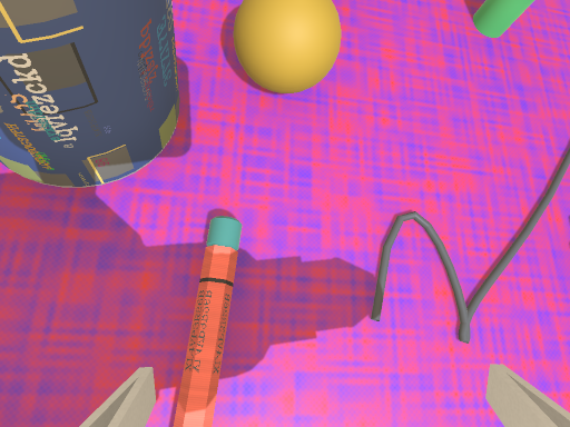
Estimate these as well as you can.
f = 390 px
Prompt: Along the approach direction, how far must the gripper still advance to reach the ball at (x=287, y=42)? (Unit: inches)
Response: About 2.3 inches

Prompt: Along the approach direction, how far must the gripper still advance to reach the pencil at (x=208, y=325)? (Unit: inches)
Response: About 1.0 inches

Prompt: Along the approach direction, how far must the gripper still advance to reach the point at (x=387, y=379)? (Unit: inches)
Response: About 1.4 inches

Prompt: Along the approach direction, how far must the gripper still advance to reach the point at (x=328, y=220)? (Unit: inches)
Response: About 2.4 inches

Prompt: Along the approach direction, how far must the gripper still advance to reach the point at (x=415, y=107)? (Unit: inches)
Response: About 3.9 inches

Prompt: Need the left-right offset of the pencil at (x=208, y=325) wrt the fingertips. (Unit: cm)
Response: Left by 3.1 centimeters

